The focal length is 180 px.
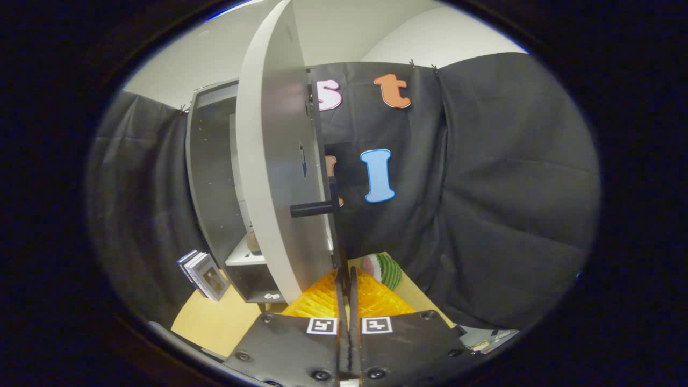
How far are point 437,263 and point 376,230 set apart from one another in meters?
0.606

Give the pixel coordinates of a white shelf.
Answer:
(243, 259)

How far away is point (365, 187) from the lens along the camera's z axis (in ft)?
3.172

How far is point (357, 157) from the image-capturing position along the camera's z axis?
921 mm

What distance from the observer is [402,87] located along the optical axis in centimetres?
80.0

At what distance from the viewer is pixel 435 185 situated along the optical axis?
3.207ft

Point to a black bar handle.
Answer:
[313,208]

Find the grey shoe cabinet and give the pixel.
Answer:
[210,177]

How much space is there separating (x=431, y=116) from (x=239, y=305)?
123.6cm

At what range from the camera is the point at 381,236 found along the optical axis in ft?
3.475

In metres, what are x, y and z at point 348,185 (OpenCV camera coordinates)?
(-0.004, -0.096, 0.955)

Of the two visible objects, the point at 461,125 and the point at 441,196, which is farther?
the point at 441,196

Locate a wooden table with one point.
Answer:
(215, 322)

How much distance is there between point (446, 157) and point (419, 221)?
48.8 centimetres

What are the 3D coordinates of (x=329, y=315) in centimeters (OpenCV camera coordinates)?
(-1.0, 7.0, 7.4)

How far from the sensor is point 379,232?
1050mm

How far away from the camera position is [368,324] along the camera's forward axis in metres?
0.061

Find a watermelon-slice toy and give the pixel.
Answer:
[384,270]

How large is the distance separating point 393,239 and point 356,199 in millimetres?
396

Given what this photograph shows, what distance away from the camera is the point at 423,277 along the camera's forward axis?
118.0 cm
